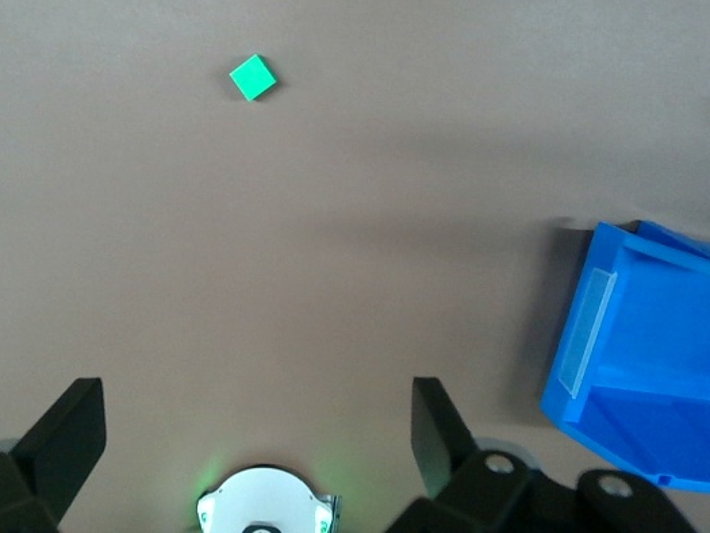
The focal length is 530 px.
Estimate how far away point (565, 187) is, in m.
0.591
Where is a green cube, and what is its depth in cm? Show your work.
Pixel: (253, 79)
Endpoints: (238, 89), (266, 67)
Size in pixels = √((266 − 238)² + (89 − 67)²) = 36 px
Actual size ≈ 3.7 cm
Distance from the camera = focal length × actual size / size in pixels = 530 × 3.7 / 36 = 54.5 cm
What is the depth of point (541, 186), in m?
0.592
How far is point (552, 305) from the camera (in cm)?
62.9
